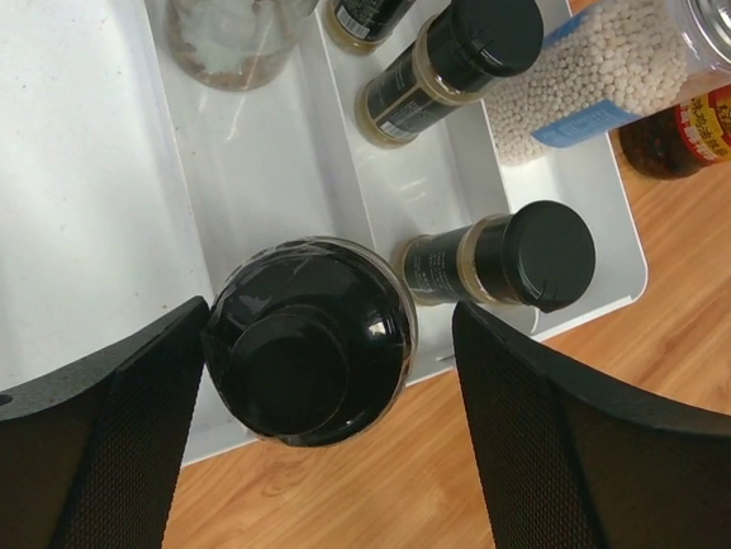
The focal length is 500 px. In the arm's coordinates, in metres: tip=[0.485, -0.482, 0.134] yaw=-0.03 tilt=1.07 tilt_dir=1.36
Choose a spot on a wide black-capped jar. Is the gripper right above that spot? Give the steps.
Wide black-capped jar: at (308, 350)
Going straight down, the gripper lands at: (330, 316)
Gap right in the picture ≈ -0.018 m
Gap up in the picture ≈ -0.010 m
Picture right, in the arm's axes = (cos(yaw), sin(yaw)) = (cos(-0.03), sin(-0.03)) = (1.000, -0.030)
Picture up, in the arm's axes = (-sin(yaw), cos(yaw)) = (0.030, 1.000)
Move = gap right · picture right + gap up · picture up = -0.018 · (1.000, -0.030) + (-0.010) · (0.030, 1.000) = (-0.018, -0.009) m
Goal = tip + move = (0.485, -0.482) + (-0.018, -0.009) = (0.467, -0.491) m
Distance to move = √((-0.018)² + (-0.009)²) = 0.02012 m
Lined up (within 0.02 m)? 0.02012 ≥ 0.02, so no
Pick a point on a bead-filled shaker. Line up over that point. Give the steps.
Bead-filled shaker: at (612, 66)
Going straight down, the gripper lands at: (330, 316)
Gap right in the picture ≈ 0.129 m
Gap up in the picture ≈ 0.110 m
Picture right, in the arm's axes = (cos(yaw), sin(yaw)) = (cos(-0.03), sin(-0.03)) = (1.000, -0.030)
Picture up, in the arm's axes = (-sin(yaw), cos(yaw)) = (0.030, 1.000)
Move = gap right · picture right + gap up · picture up = 0.129 · (1.000, -0.030) + 0.110 · (0.030, 1.000) = (0.132, 0.106) m
Goal = tip + move = (0.485, -0.482) + (0.132, 0.106) = (0.617, -0.376) m
Distance to move = √(0.132² + 0.106²) = 0.169 m
Lined up before the move (within 0.02 m)? 0.169 ≥ 0.02, so no
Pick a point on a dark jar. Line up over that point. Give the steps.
Dark jar: at (678, 131)
Going straight down, the gripper lands at: (330, 316)
Gap right in the picture ≈ 0.250 m
Gap up in the picture ≈ 0.123 m
Picture right, in the arm's axes = (cos(yaw), sin(yaw)) = (cos(-0.03), sin(-0.03)) = (1.000, -0.030)
Picture up, in the arm's axes = (-sin(yaw), cos(yaw)) = (0.030, 1.000)
Move = gap right · picture right + gap up · picture up = 0.250 · (1.000, -0.030) + 0.123 · (0.030, 1.000) = (0.254, 0.115) m
Goal = tip + move = (0.485, -0.482) + (0.254, 0.115) = (0.739, -0.367) m
Distance to move = √(0.254² + 0.115²) = 0.279 m
Lined up before the move (within 0.02 m)? 0.279 ≥ 0.02, so no
